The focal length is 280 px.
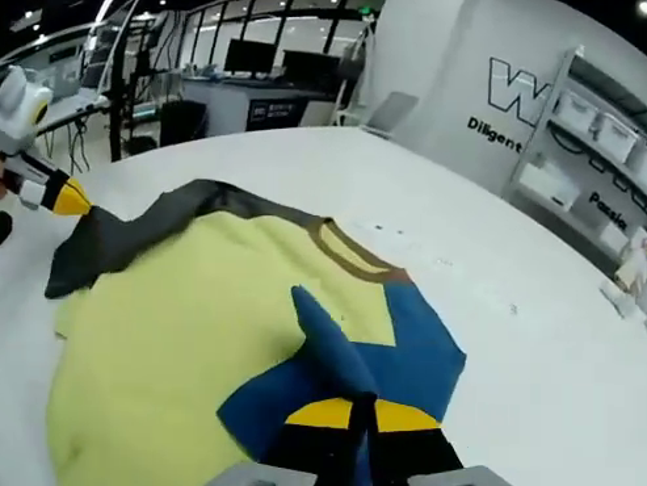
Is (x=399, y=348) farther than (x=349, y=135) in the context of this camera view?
No

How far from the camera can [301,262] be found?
11.31 inches

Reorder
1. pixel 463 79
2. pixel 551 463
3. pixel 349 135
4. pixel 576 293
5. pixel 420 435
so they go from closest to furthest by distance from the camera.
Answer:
pixel 420 435
pixel 551 463
pixel 576 293
pixel 349 135
pixel 463 79

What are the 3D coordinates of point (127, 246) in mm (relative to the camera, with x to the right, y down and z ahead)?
(-212, -3, 245)

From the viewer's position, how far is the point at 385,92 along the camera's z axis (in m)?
2.10

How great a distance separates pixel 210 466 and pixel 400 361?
169mm

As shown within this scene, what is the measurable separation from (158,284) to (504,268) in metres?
0.48

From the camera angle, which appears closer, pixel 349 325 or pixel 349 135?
pixel 349 325

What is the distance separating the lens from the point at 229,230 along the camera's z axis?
30.5 centimetres

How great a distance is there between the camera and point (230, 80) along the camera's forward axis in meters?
2.00

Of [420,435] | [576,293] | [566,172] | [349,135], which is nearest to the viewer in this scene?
[420,435]

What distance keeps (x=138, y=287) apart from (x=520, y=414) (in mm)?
382

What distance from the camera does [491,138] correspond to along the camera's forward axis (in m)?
1.97

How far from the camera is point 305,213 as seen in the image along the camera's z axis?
0.38 m

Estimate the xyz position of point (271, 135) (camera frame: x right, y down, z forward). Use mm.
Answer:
(-143, -283, 688)

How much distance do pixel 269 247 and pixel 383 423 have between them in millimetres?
237

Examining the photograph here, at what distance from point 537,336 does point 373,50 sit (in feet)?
8.20

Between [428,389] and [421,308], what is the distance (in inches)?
3.78

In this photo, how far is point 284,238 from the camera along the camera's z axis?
12.15 inches

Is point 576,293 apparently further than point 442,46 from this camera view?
No

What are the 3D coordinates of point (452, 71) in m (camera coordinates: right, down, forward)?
(1.073, -1.574, 1.939)

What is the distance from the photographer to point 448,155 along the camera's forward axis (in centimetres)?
225.7

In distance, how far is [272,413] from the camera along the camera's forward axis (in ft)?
0.50
